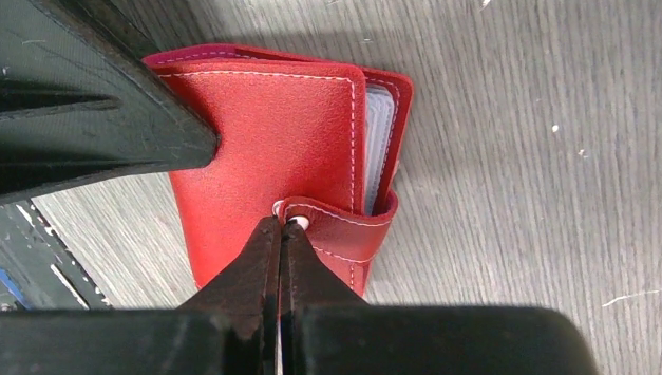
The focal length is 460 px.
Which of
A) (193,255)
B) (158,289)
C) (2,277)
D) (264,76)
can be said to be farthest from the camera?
(2,277)

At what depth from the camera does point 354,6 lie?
0.434ft

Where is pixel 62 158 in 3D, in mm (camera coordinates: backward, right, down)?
(-118, -73, -8)

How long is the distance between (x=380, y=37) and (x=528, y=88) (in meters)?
0.05

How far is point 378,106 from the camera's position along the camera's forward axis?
5.40 inches

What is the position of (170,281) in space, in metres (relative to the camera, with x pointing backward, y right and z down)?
(-0.225, -0.081, 0.047)

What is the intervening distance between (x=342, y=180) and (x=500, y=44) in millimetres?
59

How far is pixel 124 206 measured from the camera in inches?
7.89

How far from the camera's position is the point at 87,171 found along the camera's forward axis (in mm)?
120

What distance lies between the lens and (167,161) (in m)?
0.13

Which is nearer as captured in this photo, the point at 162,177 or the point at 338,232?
the point at 338,232

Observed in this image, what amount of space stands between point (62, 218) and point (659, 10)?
24.2 centimetres

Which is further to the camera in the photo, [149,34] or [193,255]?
[193,255]

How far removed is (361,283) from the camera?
6.64 inches

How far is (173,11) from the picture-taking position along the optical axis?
14.3cm

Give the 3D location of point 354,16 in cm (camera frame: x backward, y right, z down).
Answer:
(-13.4, 0.7, -5.0)

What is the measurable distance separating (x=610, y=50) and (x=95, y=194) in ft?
0.66

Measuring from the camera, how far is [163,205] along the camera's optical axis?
19.5 centimetres

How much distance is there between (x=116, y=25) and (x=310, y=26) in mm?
57

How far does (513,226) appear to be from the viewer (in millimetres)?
167

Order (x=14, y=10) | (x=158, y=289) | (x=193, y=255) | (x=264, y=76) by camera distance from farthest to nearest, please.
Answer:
(x=158, y=289) > (x=193, y=255) > (x=264, y=76) > (x=14, y=10)

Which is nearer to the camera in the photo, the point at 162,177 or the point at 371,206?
the point at 371,206
